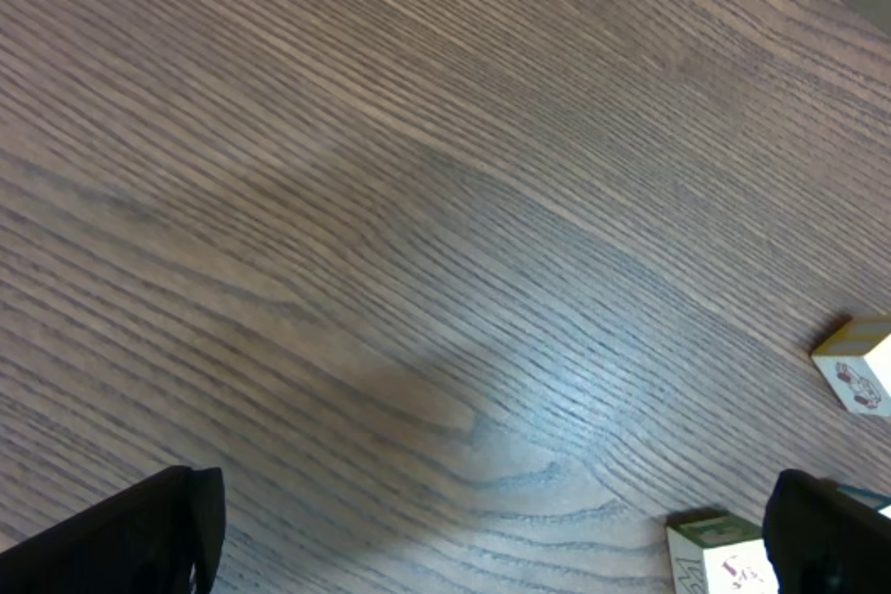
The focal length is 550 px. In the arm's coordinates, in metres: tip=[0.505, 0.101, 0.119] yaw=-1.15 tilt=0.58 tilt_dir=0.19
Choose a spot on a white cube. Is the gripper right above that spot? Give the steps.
White cube: at (886, 371)
Going straight down, the gripper lands at: (424, 425)
Gap right in the picture ≈ 0.178 m
Gap up in the picture ≈ 0.023 m
Picture right, in the arm's axes = (cos(yaw), sin(yaw)) = (cos(-1.15), sin(-1.15)) = (0.408, -0.913)
Picture up, in the arm's axes = (-sin(yaw), cos(yaw)) = (0.913, 0.408)
Move = gap right × picture right + gap up × picture up = 0.178 × (0.408, -0.913) + 0.023 × (0.913, 0.408) = (0.094, -0.153) m
New position = tip + move = (0.505, 0.101) + (0.094, -0.153) = (0.599, -0.052) m
Length of the move = √(0.094² + (-0.153)²) = 0.180 m
Lined up (within 0.02 m)? 0.180 ≥ 0.02, so no
